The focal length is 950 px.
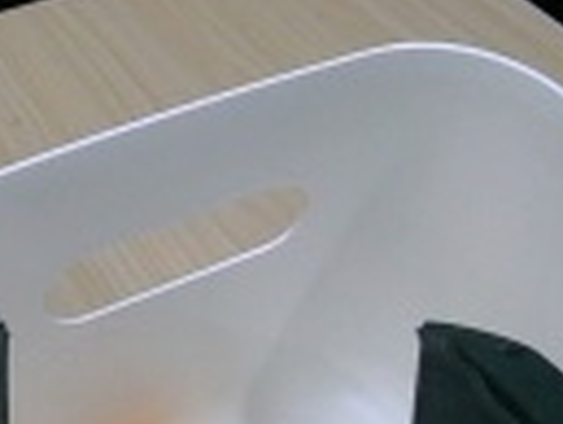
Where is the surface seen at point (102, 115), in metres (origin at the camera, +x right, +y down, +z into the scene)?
(-0.088, -0.046, 0.464)

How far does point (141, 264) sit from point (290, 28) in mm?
190

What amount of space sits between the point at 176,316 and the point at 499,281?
0.10 m

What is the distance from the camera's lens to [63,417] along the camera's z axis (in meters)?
0.28

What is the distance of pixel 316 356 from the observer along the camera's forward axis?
334 millimetres

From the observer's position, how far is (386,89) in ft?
0.89

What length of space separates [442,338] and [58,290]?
30.4cm

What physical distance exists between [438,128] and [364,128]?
2.1cm

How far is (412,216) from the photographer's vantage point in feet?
0.98

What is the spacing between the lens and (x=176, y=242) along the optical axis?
40.9 cm

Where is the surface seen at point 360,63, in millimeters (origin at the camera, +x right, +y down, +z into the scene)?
(19, -38, 259)

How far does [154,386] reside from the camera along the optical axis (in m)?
0.30

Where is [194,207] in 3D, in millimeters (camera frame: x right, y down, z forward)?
(-24, -1, 258)

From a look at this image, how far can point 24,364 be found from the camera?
0.26 meters

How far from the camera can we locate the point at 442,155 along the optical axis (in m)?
0.28

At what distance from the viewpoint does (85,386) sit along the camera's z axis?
0.28 m

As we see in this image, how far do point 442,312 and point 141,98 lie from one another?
0.736 feet
